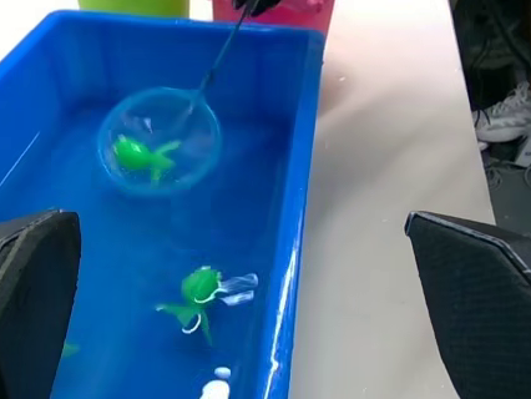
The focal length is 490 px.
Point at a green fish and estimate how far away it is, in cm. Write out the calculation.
Position in the image: (133, 155)
Edge pixels: (117, 157), (173, 162)
Size in pixels = √((173 − 117)² + (162 − 157)²) = 56 px
Physical size ≈ 3.5 cm
Distance = focal length × physical size ÷ size in pixels = 490 × 3.5 ÷ 56 = 30.6 cm
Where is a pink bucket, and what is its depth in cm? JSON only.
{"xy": [308, 5], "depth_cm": 32.2}
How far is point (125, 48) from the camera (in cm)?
32.8
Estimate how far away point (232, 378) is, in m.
0.221
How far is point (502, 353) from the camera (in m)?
0.069
